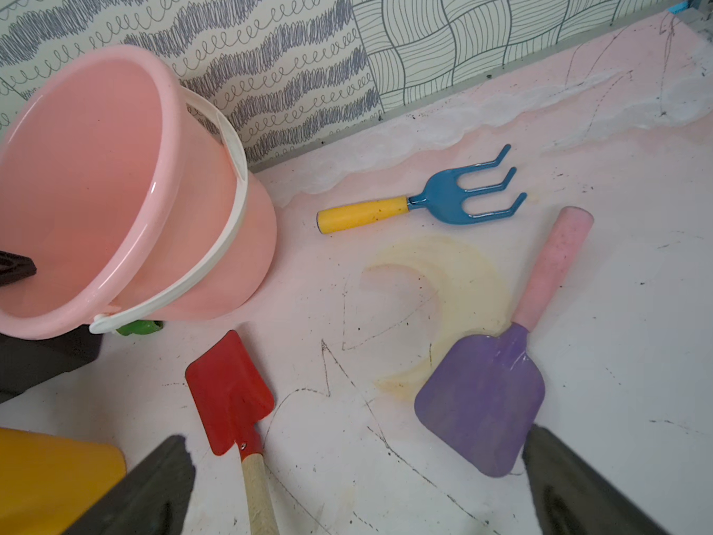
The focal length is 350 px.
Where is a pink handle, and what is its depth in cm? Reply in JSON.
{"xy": [574, 223], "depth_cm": 28.1}
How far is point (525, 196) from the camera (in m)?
0.32
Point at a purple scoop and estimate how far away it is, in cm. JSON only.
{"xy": [475, 403], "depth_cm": 26.1}
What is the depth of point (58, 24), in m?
0.38
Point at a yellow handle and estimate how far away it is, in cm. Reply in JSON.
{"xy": [339, 219], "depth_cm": 38.5}
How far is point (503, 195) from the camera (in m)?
0.35
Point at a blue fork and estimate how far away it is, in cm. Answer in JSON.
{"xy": [444, 197], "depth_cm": 36.8}
